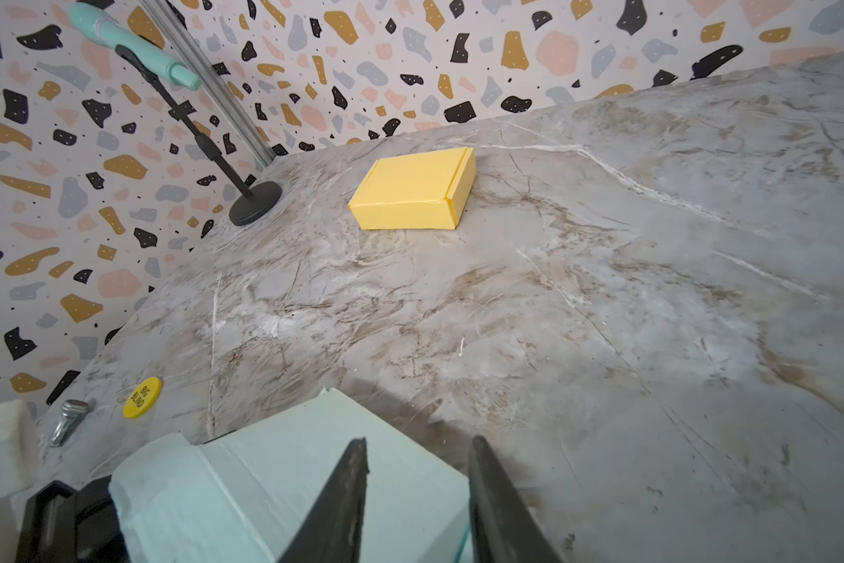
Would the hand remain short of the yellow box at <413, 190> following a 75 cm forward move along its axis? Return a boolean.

False

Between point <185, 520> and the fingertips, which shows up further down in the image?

Point <185, 520>.

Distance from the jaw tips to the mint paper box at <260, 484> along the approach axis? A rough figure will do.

2 in.

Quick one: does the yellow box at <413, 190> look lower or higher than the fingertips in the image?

Higher.

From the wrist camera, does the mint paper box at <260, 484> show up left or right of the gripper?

Left.

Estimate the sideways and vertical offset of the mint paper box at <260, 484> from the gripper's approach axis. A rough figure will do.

Left 3 in / down 4 in.

